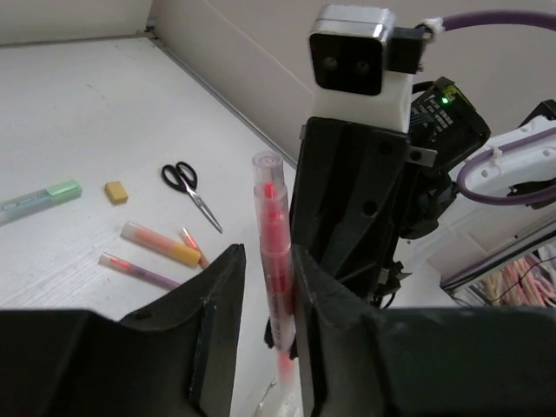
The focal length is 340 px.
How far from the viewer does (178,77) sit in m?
0.805

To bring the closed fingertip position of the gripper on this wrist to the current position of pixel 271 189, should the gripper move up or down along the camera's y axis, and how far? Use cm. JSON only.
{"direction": "up", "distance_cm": 2.4}

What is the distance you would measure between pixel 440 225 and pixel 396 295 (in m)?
0.291

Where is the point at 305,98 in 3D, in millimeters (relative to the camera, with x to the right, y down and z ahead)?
(59, -274, 811)

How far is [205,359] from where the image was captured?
0.075 meters

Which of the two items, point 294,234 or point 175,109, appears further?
point 175,109

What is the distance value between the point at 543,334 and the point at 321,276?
7.1 centimetres

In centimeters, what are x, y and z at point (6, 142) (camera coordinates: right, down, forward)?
(-39.1, -10.0, 47.9)

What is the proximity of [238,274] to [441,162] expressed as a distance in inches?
7.47

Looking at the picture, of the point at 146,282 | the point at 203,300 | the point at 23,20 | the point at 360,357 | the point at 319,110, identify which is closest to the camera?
the point at 360,357

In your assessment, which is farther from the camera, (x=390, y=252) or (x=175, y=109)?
(x=175, y=109)

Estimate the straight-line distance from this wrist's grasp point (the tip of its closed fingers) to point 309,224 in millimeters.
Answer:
38

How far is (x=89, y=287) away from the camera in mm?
423

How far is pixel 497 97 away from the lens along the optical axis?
2.171ft

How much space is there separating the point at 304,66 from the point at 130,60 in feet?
1.275

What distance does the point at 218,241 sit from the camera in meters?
0.574

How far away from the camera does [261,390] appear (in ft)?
1.511

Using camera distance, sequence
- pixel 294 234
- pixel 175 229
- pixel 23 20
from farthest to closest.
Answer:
pixel 23 20
pixel 175 229
pixel 294 234

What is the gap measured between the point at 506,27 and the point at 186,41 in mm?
713

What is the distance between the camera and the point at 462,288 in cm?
83.9

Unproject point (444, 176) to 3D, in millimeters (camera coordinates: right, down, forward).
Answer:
(139, -31, 288)

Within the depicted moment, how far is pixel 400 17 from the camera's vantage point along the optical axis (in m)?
0.657

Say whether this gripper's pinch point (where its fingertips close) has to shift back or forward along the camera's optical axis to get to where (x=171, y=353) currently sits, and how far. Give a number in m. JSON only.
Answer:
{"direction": "back", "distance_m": 0.096}

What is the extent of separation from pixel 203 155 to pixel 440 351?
2.256 ft

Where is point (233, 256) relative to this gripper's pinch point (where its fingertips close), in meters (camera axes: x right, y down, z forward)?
(-0.011, 0.000, -0.025)

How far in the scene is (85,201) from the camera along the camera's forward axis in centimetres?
48.9

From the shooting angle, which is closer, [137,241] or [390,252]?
[390,252]
